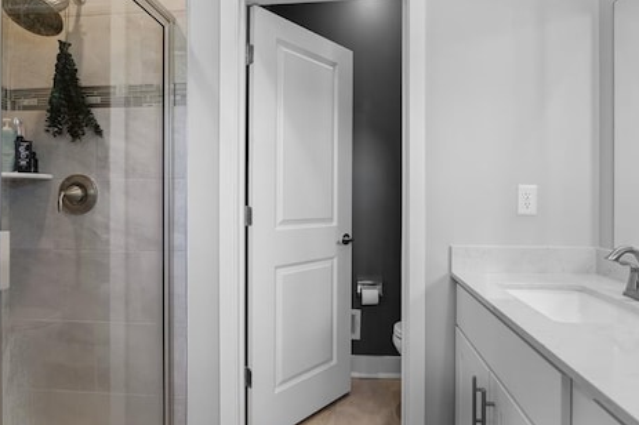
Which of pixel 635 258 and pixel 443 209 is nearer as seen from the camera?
pixel 635 258

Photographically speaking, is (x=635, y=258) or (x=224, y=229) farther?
(x=224, y=229)

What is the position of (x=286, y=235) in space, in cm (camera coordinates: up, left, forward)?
(-11, 16, 199)

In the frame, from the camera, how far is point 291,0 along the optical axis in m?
1.77

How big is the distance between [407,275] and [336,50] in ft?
4.36

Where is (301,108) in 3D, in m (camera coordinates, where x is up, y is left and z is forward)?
(0.53, 0.09, 2.06)

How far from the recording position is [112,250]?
1.56m

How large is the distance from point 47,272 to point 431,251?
4.40 ft

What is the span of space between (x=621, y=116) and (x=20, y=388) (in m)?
2.10

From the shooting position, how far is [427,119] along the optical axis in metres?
1.64

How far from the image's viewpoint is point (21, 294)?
1126mm

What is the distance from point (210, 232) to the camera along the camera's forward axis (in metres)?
1.77

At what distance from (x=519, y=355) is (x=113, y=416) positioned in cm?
142

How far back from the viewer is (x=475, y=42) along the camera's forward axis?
1.61m

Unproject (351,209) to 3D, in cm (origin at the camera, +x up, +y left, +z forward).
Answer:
(2, -20, 250)

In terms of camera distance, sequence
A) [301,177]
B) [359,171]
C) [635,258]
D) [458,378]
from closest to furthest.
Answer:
[635,258]
[458,378]
[301,177]
[359,171]

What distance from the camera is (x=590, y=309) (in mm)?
1173

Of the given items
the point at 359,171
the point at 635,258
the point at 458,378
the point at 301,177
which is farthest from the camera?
the point at 359,171

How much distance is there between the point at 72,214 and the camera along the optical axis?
1418 mm

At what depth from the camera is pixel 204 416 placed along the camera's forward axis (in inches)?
70.2

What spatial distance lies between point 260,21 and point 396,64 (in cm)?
116

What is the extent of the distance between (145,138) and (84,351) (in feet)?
2.65

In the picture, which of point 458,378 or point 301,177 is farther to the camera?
point 301,177
